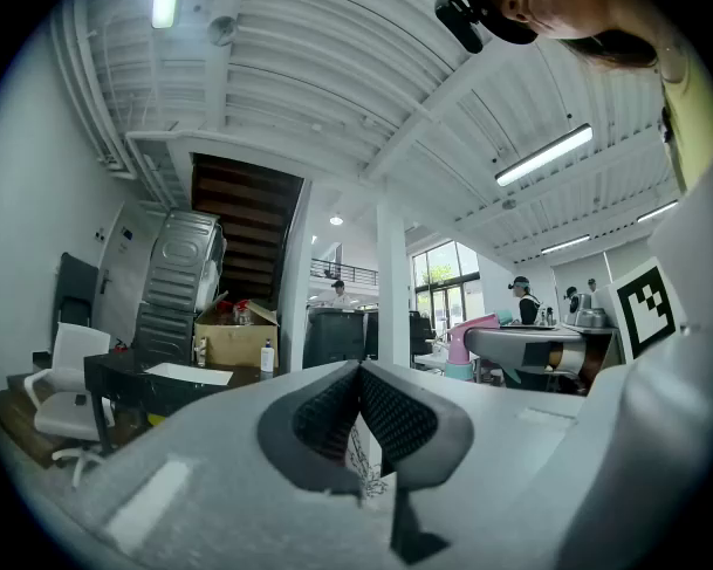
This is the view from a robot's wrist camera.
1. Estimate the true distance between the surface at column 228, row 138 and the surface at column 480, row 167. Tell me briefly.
My estimate is 8.9 feet.
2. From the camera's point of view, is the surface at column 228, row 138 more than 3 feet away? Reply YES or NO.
YES
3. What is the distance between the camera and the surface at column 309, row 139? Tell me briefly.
Maybe 4.8 feet.
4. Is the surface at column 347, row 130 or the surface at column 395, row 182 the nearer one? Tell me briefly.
The surface at column 347, row 130 is in front.
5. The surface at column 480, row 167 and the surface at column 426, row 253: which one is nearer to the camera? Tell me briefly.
The surface at column 480, row 167.
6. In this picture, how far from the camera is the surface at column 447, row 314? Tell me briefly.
The surface at column 447, row 314 sits about 21.8 feet away.
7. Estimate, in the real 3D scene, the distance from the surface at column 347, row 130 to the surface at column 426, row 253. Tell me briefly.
That's roughly 23.2 feet.
